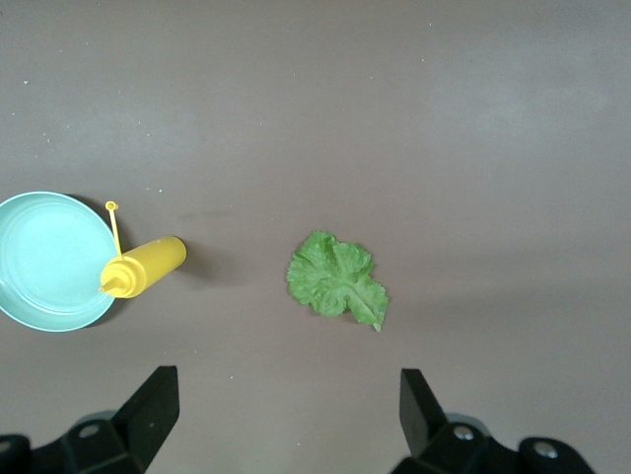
Suppose another picture is butted against this photo's left edge. Is the yellow squeeze bottle seen at x=136, y=269 nearer that shared border than the opposite edge?

Yes.

To slide the yellow squeeze bottle seen at x=136, y=269 away from the lettuce leaf, which way should I push it, left or right, from the camera's view?

Left.

